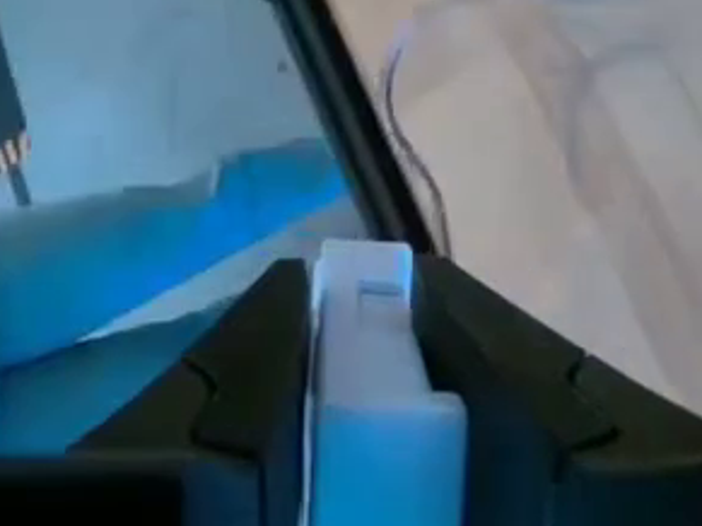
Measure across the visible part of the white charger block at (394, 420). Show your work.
Actual size ≈ 1.5 cm
Edge pixels: (313, 419), (465, 422)
Size in the image = √((465 - 313)² + (422 - 419)²) = 152 px
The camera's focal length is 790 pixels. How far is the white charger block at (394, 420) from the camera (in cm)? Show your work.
Distance from the camera = focal length · actual size / size in the image = 790 · 1.5 / 152 = 7.8 cm
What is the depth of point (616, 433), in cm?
6.0
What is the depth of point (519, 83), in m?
0.315
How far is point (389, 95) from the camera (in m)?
0.356
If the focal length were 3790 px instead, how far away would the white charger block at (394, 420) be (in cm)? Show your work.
Distance from the camera = focal length · actual size / size in the image = 3790 · 1.5 / 152 = 37.4 cm
